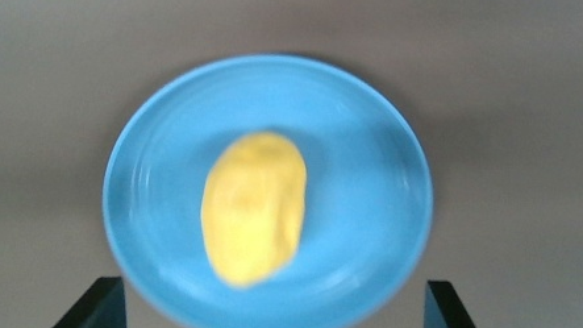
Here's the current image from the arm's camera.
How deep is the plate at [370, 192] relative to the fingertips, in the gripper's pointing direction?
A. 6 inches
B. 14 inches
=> A. 6 inches
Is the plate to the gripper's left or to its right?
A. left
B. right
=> B. right
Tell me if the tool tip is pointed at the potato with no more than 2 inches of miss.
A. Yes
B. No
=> A. Yes
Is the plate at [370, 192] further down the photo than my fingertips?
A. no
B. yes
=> A. no
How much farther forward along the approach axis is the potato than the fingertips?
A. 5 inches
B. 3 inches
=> A. 5 inches
